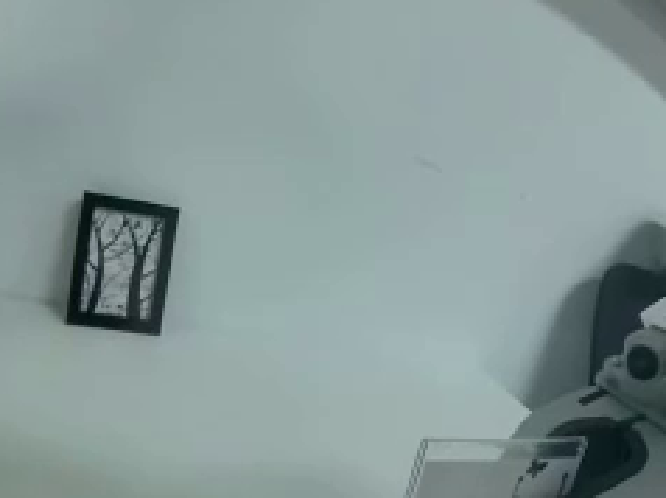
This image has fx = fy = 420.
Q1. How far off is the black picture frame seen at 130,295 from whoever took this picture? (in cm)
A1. 47.5 cm.

